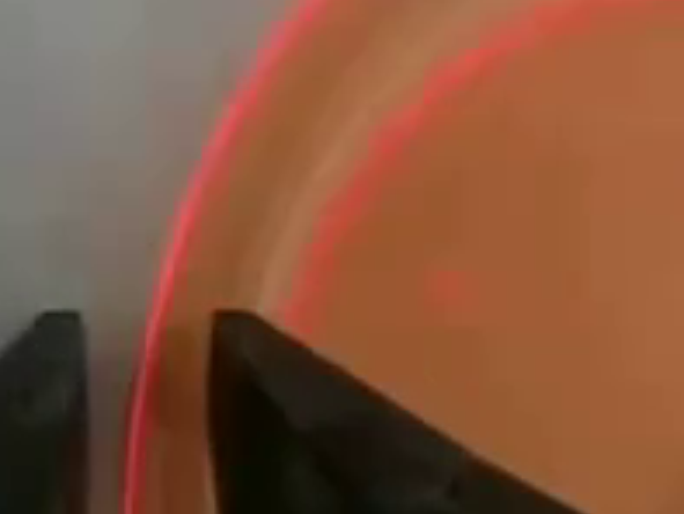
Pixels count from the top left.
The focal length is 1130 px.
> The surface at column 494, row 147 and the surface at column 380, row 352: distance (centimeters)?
My estimate is 2.8 cm.
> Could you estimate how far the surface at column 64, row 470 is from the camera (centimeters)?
It's 8.2 cm away.
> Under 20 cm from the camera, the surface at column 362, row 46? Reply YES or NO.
YES
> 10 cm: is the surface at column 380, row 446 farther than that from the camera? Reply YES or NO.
NO
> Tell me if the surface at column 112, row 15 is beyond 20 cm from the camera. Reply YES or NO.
NO
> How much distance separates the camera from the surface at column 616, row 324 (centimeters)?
That's 14.3 cm.
